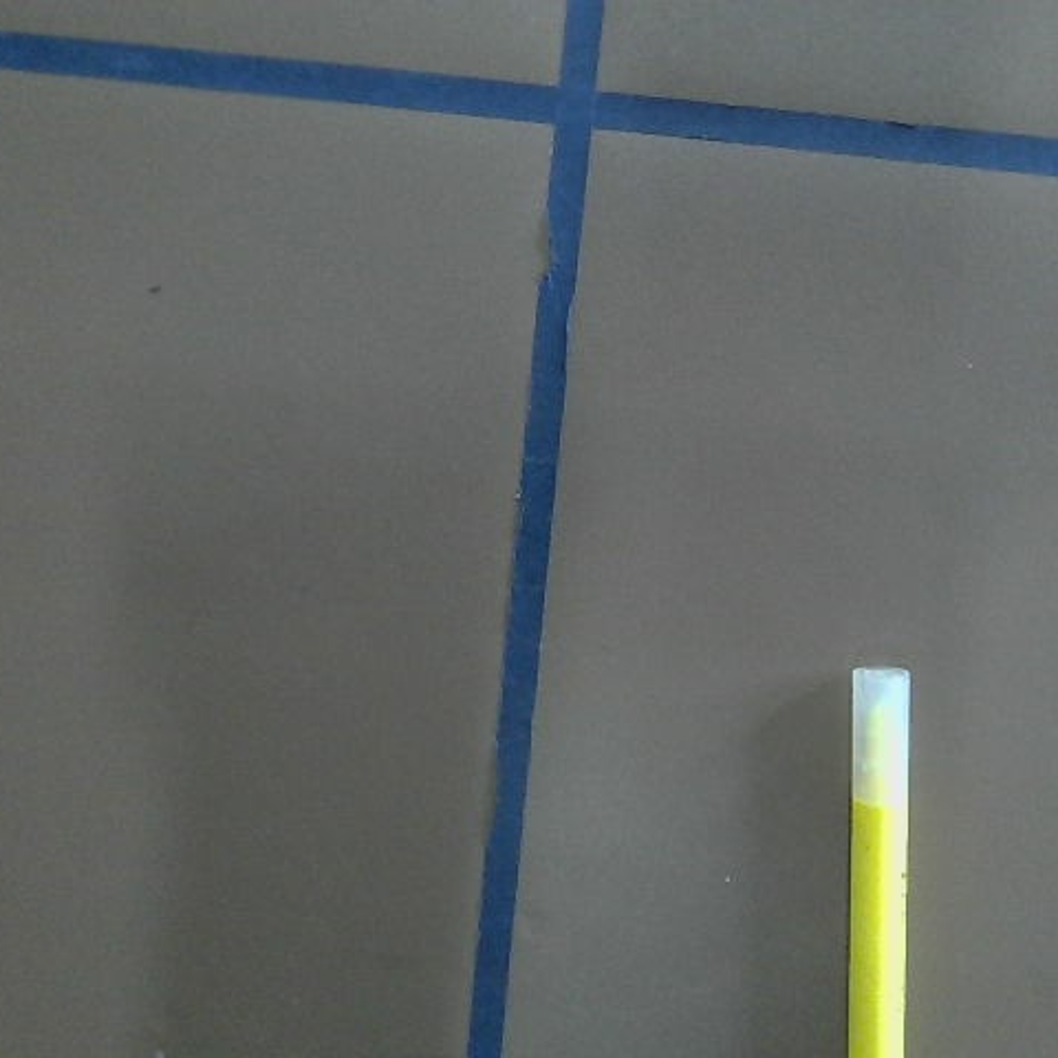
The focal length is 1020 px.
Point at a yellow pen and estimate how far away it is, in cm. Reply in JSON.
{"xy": [880, 688], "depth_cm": 27.9}
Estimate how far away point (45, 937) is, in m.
0.290
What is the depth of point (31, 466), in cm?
28.2
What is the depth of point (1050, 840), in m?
0.291
